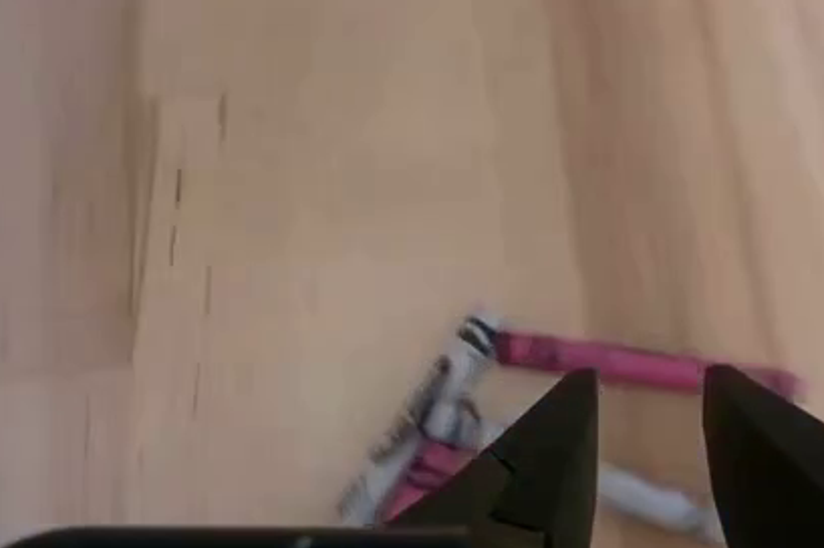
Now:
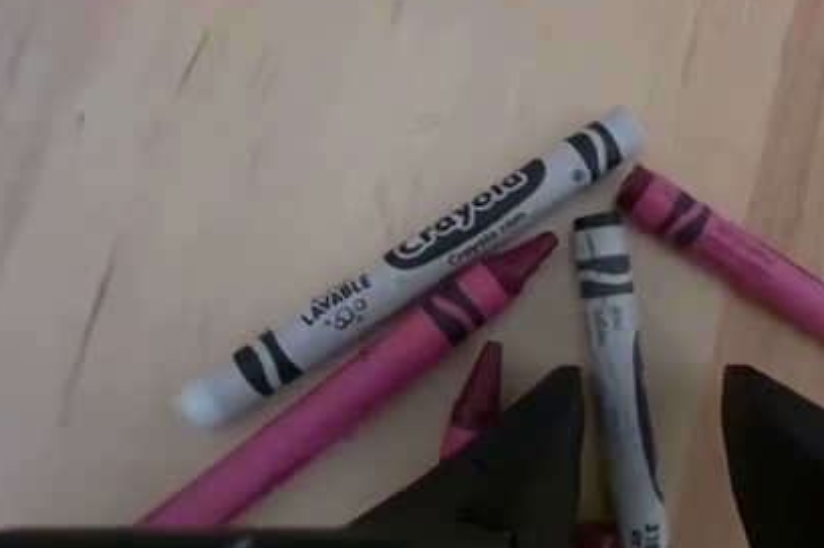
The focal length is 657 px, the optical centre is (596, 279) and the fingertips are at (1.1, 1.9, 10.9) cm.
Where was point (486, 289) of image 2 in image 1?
[440, 451]
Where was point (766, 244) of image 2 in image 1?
[604, 343]
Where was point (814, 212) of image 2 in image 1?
[634, 316]
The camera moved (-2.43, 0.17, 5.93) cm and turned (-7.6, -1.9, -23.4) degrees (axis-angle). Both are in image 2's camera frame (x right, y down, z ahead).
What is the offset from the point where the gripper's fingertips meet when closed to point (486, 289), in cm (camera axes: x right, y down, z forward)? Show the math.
Match in image 1: (440, 451)
Lens distortion: small
With the camera's turn undone = (440, 451) rotated by (7.6, 1.9, 23.4) degrees = (428, 293)
Shift in x = 428 - 486 = -58 px
Pixels from centre = 428 - 596 = -168 px
Depth = (focal length * move right - pixels from centre * move ahead) / shift = (657 * (-2.43) - (-168) * 5.93) / (-58) = (-1596.51 - (-996.24)) / (-58) = -600.27 / (-58) = 10.3 cm
Right of the camera = (x - centre x) * depth / focal length = (486 - 596) * 10.3 / 657 = -1.7 cm
Down from the camera = (y - centre y) * depth / focal length = (289 - 279) * 10.3 / 657 = 0.2 cm
From the fingertips = (right, down, depth) - fingertips = (-1.7, 0.2, 10.3) - (1.1, 1.9, 10.9) = (-2.8, -1.7, -0.6) cm
Between the fingers? maybe
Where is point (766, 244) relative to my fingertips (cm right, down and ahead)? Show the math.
Match in image 1: (604, 343)
Lens distortion: small
With the camera's turn undone = (604, 343) rotated by (7.6, 1.9, 23.4) degrees = (617, 260)
Shift in x = 617 - 766 = -149 px
Pixels from centre = 617 - 596 = 21 px
Depth = (focal length * move right - pixels from centre * move ahead) / shift = (657 * (-2.43) - 21 * 5.93) / (-149) = (-1596.51 - 124.53) / (-149) = -1721.04 / (-149) = 11.6 cm
Right of the camera = (x - centre x) * depth / focal length = (766 - 596) * 11.6 / 657 = 3.0 cm
Down from the camera = (y - centre y) * depth / focal length = (244 - 279) * 11.6 / 657 = -0.6 cm
From the fingertips = (right, down, depth) - fingertips = (3.0, -0.6, 11.6) - (1.1, 1.9, 10.9) = (1.9, -2.5, 0.7) cm
Between the fingers? no
